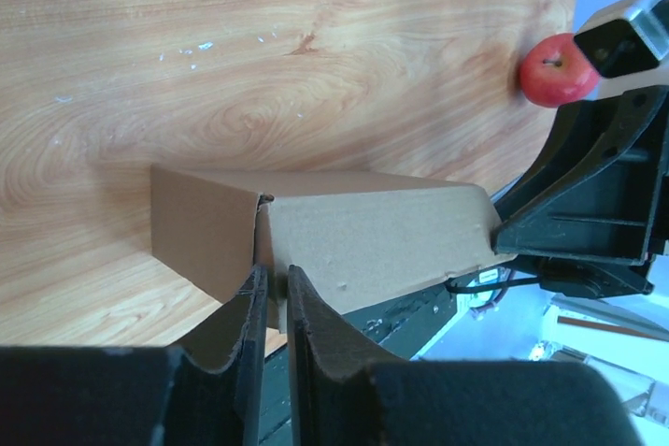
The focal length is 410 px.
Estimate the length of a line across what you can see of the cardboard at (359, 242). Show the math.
Physical span ≈ 19.3 cm
Edge pixels: (152, 236), (489, 246)
Apparent span = sqrt((489 - 152)^2 + (246 - 236)^2) = 337 px
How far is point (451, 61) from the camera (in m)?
0.37
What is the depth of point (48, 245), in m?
0.19
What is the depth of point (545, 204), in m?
0.23
